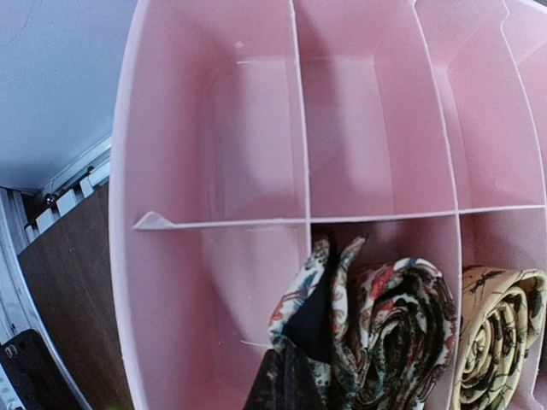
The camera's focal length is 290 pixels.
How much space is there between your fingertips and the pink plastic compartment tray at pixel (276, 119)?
13.0 centimetres.
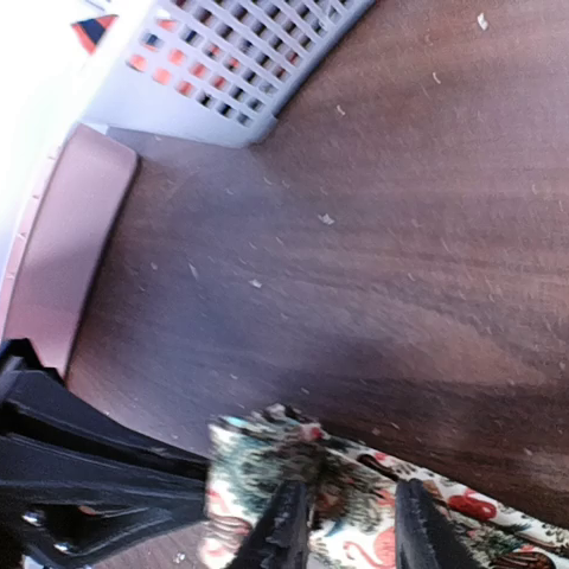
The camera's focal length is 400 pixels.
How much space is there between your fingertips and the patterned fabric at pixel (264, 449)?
2.5 centimetres.
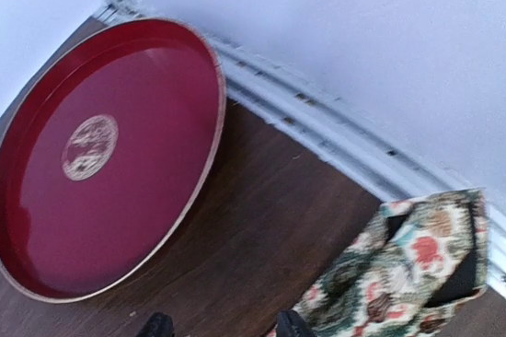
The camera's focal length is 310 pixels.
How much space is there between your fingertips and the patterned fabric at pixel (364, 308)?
8.2 centimetres.
